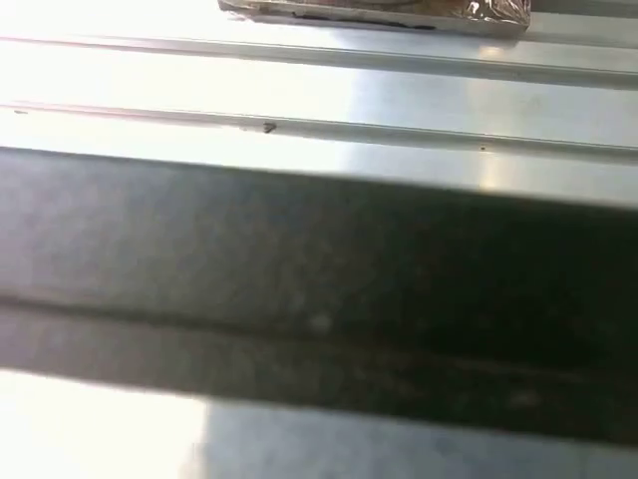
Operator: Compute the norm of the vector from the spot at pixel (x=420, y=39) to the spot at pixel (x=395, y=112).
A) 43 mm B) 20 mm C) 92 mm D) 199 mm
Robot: A)
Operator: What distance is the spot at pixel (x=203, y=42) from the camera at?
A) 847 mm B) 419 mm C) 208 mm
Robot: C)
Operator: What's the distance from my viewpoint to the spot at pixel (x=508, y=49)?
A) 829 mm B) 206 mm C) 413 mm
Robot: B)
